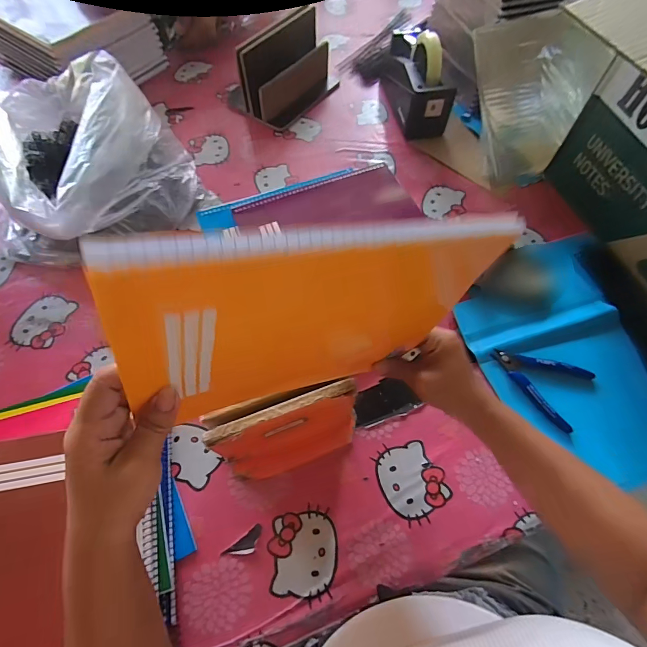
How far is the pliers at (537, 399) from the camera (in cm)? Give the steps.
Edge pixels: (494, 350), (571, 433)
Real size across the view ≈ 14.5 cm
Size in the image = sqrt((571 - 494)^2 + (433 - 350)^2) = 113 px
Focal length ≈ 380 px
Distance = focal length * real size / size in the image = 380 * 14.5 / 113 = 48.8 cm
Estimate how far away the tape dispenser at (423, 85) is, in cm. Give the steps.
Edge pixels: (400, 31), (435, 138)
Real size across the view ≈ 21.0 cm
Size in the image = sqrt((435 - 400)^2 + (138 - 31)^2) = 113 px
Distance = focal length * real size / size in the image = 380 * 21.0 / 113 = 70.6 cm
